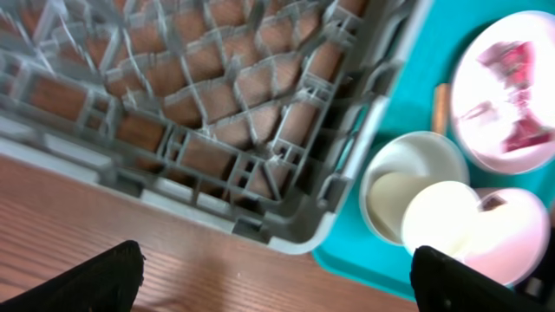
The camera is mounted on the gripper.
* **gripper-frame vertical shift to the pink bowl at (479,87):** 0.1 cm up
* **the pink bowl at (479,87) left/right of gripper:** right
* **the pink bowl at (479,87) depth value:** 33.0 cm
